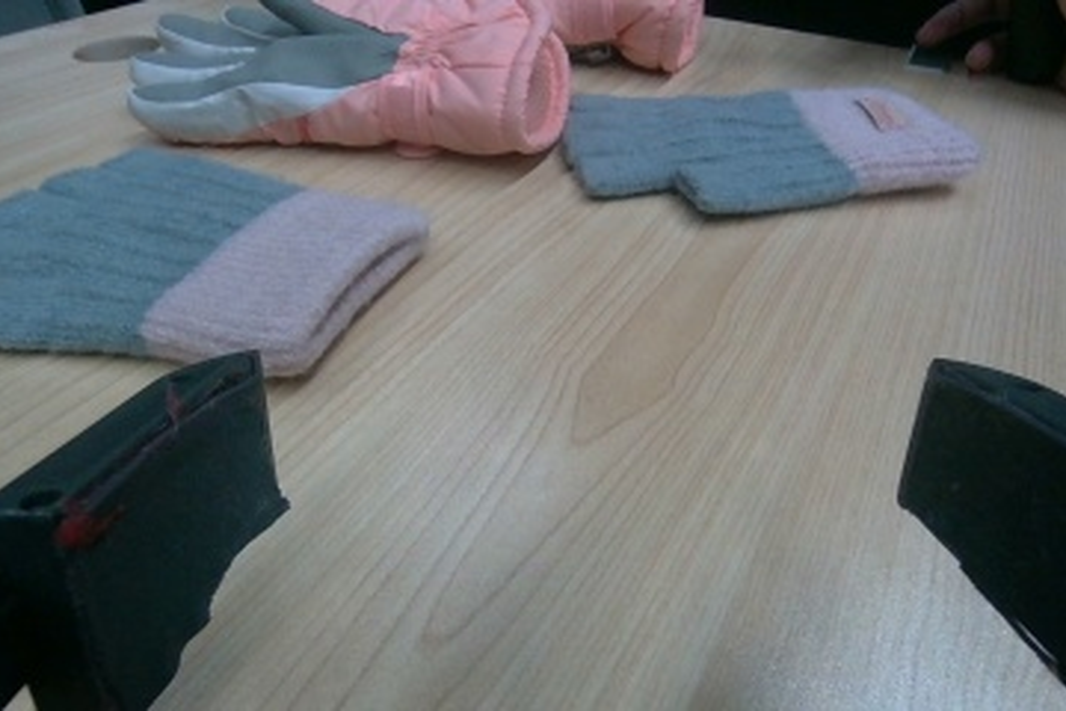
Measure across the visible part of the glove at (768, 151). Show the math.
Actual size ≈ 15.7 cm
Edges: (567, 156), (975, 146)
Size in pixels = √((975 − 567)² + (156 − 146)²) = 408 px
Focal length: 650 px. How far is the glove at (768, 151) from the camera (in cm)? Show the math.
Distance from the camera = focal length × actual size ÷ size in pixels = 650 × 15.7 ÷ 408 = 25.0 cm
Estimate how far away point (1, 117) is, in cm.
31.5
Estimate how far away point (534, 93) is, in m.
0.268
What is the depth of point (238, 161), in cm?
27.5
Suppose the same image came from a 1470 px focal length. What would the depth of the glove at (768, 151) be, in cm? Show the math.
Distance from the camera = focal length × actual size ÷ size in pixels = 1470 × 15.7 ÷ 408 = 56.6 cm
